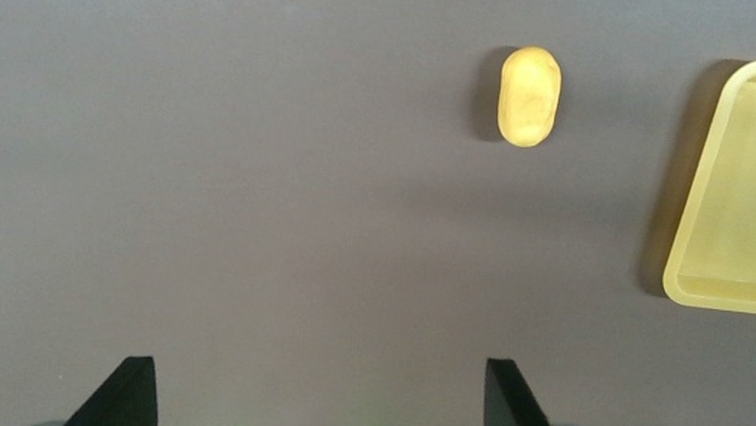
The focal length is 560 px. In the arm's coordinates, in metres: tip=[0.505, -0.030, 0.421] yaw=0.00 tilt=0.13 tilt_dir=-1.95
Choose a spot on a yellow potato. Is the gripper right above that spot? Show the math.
Yellow potato: at (530, 91)
Spot straight below the gripper: (366, 157)
Gap right in the picture ≈ 0.150 m
Gap up in the picture ≈ 0.068 m
Picture right, in the arm's axes = (cos(yaw), sin(yaw)) = (cos(0.00), sin(0.00)) = (1.000, 0.000)
Picture up, in the arm's axes = (-sin(yaw), cos(yaw)) = (0.000, 1.000)
Move = gap right * picture right + gap up * picture up = 0.150 * (1.000, 0.000) + 0.068 * (0.000, 1.000) = (0.150, 0.068) m
New position = tip + move = (0.505, -0.030) + (0.150, 0.068) = (0.655, 0.038) m
Length of the move = sqrt(0.150^2 + 0.068^2) = 0.165 m
Lined up (within 0.02 m)? 0.165 >= 0.02, so no
